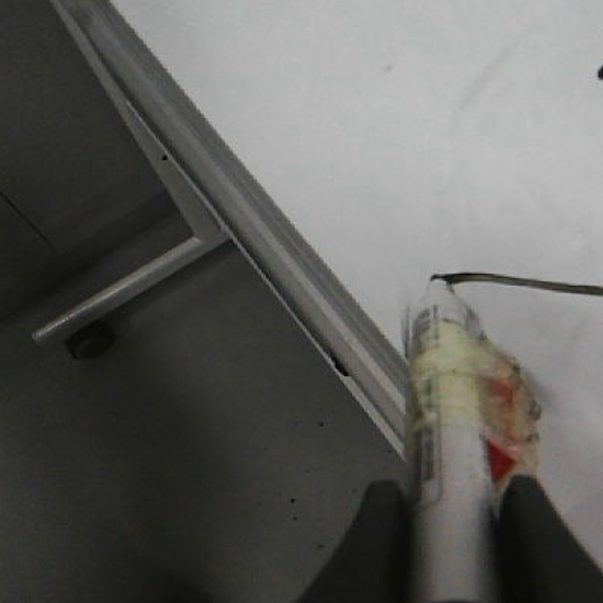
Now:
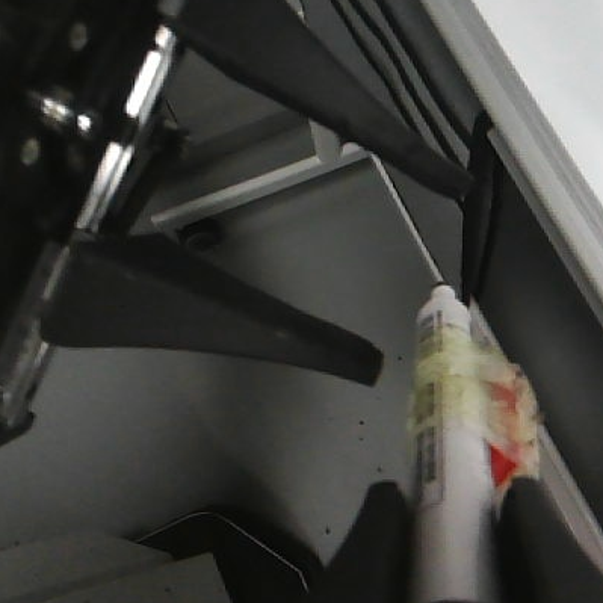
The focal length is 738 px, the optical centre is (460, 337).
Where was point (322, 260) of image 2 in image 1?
[224, 340]
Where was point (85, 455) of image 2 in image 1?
[2, 597]
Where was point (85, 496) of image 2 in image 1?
out of view
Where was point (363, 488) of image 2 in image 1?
[305, 570]
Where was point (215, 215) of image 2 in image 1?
[104, 316]
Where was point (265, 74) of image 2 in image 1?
moved
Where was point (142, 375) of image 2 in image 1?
[51, 498]
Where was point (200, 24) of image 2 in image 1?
moved
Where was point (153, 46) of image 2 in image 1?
moved
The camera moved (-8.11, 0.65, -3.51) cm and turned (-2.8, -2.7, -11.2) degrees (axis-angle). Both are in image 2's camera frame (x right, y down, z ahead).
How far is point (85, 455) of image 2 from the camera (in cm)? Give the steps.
Match in image 1: (2, 597)
Lens distortion: small
Corrected for the turn = (2, 597) rotated by (2.8, 2.7, 11.2) degrees = (18, 464)
Shift in x = 18 - 85 = -67 px
Pixels from centre = 18 - 460 = -442 px
Depth = (focal length * move right - pixels from centre * move ahead) / shift = (738 * (-8.11) - (-442) * (-3.51)) / (-67) = (-5985.18 - 1551.42) / (-67) = -7536.6 / (-67) = 112.5 cm
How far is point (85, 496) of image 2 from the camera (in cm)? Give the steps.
Match in image 1: out of view, so can't triangulate
Estimated depth: about 111.4 cm
